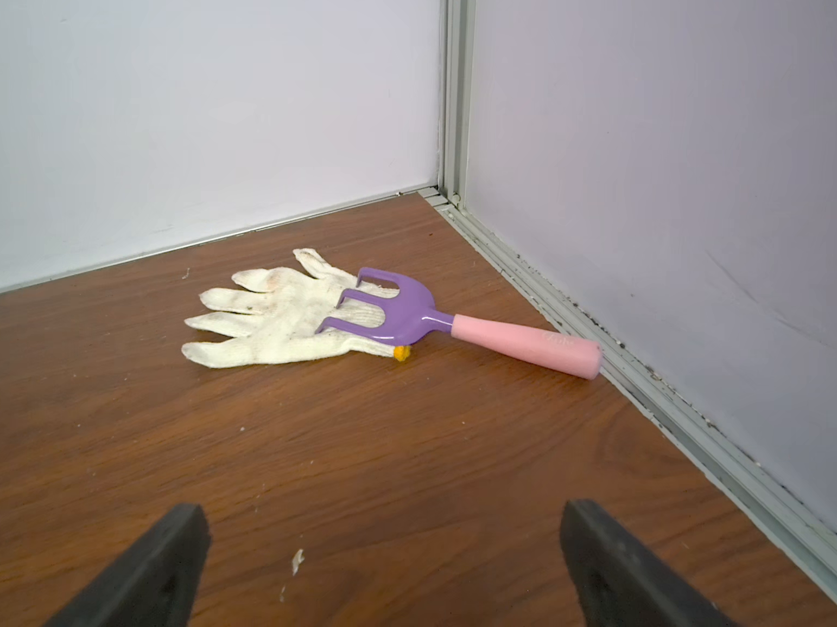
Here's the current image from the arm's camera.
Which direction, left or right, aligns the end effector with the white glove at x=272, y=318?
Left
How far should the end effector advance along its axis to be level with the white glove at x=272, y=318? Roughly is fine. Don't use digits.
Twenty-three centimetres
